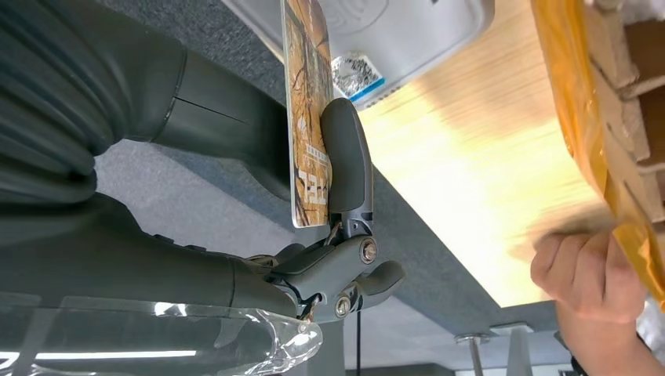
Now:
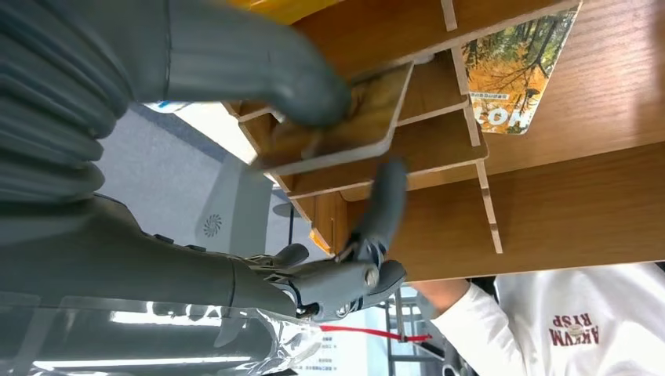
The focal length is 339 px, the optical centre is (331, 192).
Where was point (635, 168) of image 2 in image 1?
out of view
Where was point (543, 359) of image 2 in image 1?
out of view
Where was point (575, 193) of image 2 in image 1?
out of view
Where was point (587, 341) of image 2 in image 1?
out of view
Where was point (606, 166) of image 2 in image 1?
out of view
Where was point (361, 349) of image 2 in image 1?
out of view
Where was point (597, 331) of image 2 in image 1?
out of view
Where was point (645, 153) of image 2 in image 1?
out of view
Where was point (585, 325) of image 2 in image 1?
out of view
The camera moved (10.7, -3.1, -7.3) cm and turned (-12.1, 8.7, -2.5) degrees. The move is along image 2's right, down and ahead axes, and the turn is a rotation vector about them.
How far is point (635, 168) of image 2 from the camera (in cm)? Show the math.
Same point in image 1: out of view, so can't triangulate
Depth by eye ≈ 17.8 cm
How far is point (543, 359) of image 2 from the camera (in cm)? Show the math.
Same point in image 1: out of view, so can't triangulate
Depth by eye ≈ 69.3 cm
